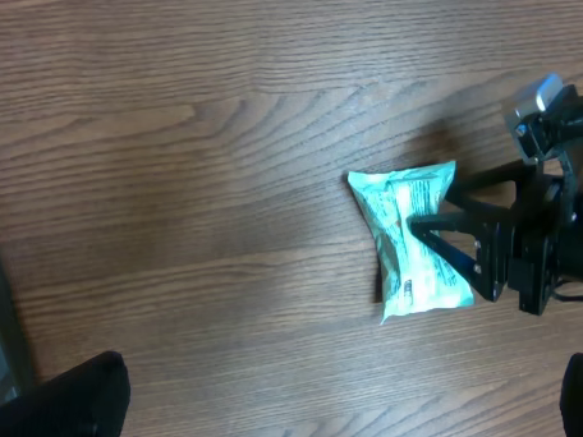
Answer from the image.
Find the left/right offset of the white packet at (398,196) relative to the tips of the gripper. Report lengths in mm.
Right by 48 mm.

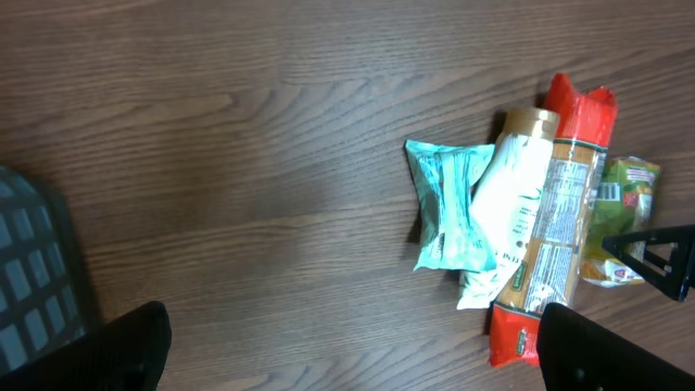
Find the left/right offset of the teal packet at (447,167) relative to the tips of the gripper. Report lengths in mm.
Right by 93 mm.

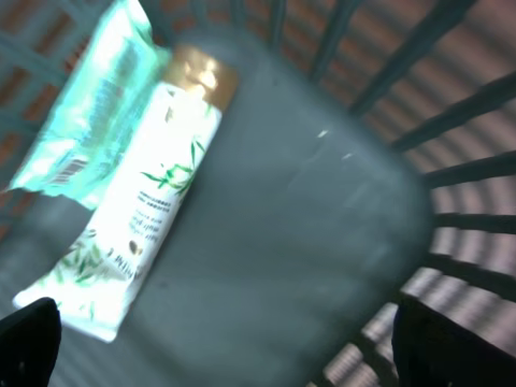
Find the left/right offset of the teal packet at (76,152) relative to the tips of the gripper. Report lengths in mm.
Left by 86 mm.

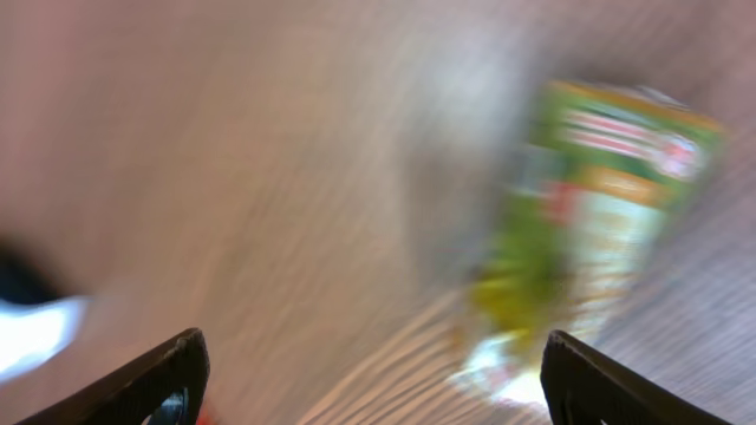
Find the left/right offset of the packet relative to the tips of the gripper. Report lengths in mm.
Right by 100 mm.

